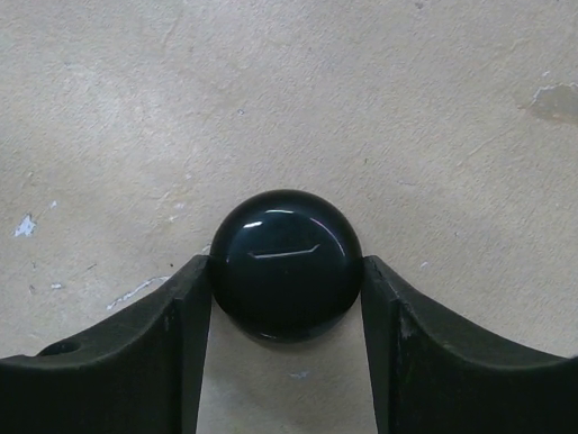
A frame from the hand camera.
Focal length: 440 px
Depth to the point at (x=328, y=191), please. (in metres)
0.154m
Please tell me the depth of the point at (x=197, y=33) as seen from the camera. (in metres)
0.150m
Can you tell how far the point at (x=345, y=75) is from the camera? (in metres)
0.152m
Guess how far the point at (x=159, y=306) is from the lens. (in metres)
0.098m
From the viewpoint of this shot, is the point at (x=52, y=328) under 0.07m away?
no
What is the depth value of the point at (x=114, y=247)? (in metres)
0.153m
